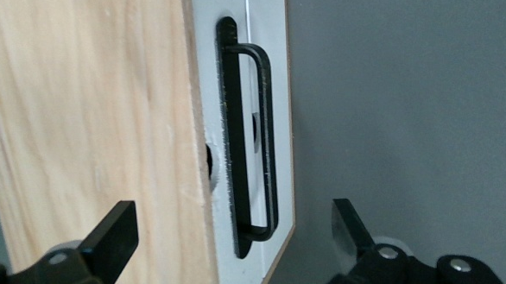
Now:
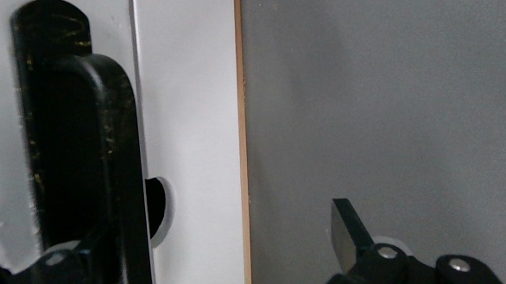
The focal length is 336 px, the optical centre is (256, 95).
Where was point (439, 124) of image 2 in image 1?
[418, 77]
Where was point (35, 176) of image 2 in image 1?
[224, 103]
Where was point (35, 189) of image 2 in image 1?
[224, 110]
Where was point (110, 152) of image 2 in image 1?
[263, 89]
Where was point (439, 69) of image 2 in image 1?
[418, 43]
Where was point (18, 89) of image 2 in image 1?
[217, 61]
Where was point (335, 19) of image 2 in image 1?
[352, 13]
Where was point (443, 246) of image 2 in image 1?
[421, 153]
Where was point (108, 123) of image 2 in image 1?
[263, 75]
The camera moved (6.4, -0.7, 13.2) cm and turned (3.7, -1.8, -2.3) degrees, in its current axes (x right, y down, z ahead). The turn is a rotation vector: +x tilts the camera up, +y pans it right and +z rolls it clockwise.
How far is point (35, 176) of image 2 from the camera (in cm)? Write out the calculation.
In image 1: (224, 103)
Lens distortion: small
Corrected for the turn = (224, 103) rotated by (-3.7, 1.8, 2.3) degrees = (234, 124)
Parallax in x = 234 − 35 = 199 px
Pixels from centre = 234 − 256 = -22 px
Depth = (focal length × move right − pixels from centre × move ahead) / parallax = (336 × 6.4 − (-22) × 13.2) / 199 = (2150.4 − (-290.4)) / 199 = 2440.8 / 199 = 12.3 cm
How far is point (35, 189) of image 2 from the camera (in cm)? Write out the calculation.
In image 1: (224, 110)
Lens distortion: small
Corrected for the turn = (224, 110) rotated by (-3.7, 1.8, 2.3) degrees = (233, 131)
Parallax in x = 233 − 35 = 198 px
Pixels from centre = 233 − 256 = -23 px
Depth = (focal length × move right − pixels from centre × move ahead) / parallax = (336 × 6.4 − (-23) × 13.2) / 198 = (2150.4 − (-303.6)) / 198 = 2454 / 198 = 12.4 cm
